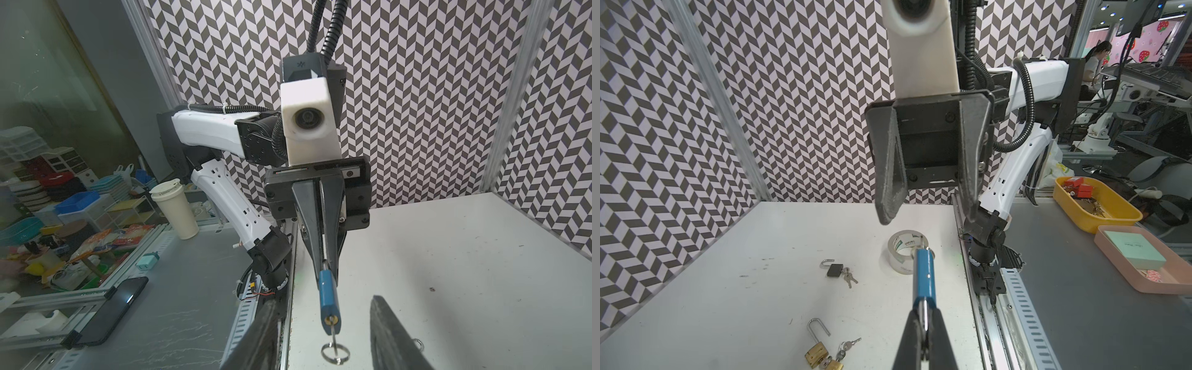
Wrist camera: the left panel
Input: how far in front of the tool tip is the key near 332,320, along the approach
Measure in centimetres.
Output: 1 centimetre or so.
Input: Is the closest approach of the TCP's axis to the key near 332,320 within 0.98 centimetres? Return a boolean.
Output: false
